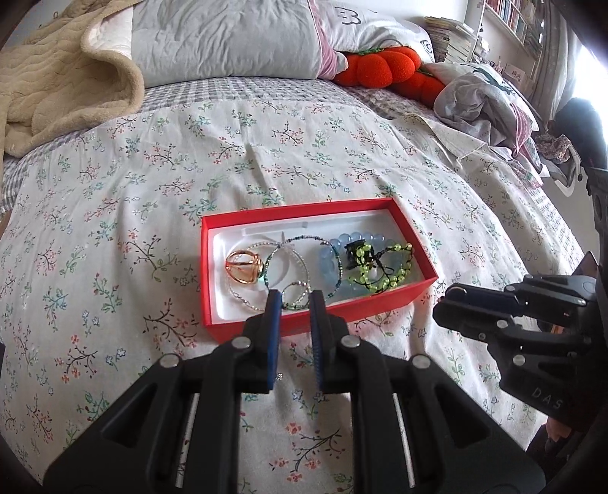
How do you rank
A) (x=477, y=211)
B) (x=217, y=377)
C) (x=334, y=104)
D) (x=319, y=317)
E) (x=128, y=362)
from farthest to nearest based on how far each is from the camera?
(x=334, y=104)
(x=477, y=211)
(x=128, y=362)
(x=319, y=317)
(x=217, y=377)

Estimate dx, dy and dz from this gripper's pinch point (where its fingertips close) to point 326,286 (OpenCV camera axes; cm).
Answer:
(2.4, 0.0, 4.0)

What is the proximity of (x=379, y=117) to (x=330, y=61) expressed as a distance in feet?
0.975

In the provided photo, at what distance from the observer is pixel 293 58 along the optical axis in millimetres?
508

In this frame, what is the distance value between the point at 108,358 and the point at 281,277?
0.568ft

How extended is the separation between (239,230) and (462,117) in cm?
74.6

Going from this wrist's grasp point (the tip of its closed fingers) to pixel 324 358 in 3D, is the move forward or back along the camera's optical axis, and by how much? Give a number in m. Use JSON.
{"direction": "back", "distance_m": 0.058}

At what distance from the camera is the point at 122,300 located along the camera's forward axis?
0.557 feet

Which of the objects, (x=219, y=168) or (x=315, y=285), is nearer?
(x=315, y=285)

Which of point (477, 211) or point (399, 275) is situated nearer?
point (399, 275)

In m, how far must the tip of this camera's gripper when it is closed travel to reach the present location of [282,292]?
0.040

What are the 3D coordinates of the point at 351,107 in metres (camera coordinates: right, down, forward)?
(0.125, -0.288, 0.441)

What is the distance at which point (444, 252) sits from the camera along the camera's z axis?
257 millimetres

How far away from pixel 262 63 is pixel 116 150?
0.452 meters

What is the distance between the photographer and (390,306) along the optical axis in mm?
183

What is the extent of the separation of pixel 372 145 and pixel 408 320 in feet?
1.106

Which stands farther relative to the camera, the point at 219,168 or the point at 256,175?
the point at 219,168

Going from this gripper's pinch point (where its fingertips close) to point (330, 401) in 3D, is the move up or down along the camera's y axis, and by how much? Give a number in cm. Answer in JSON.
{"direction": "down", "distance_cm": 9.0}

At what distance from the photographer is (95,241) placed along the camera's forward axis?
20.0 centimetres

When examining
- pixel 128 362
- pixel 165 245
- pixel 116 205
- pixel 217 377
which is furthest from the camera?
pixel 116 205

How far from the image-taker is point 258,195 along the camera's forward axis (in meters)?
0.266

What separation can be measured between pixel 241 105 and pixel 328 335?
0.416 m

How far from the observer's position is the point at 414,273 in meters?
0.178

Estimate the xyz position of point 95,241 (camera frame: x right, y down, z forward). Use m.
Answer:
(-0.231, 0.002, 0.200)

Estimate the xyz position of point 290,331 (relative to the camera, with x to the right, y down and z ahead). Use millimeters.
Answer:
(-3, 69, 166)

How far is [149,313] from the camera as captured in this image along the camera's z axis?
16.7 cm

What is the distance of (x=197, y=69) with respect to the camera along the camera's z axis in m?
0.475
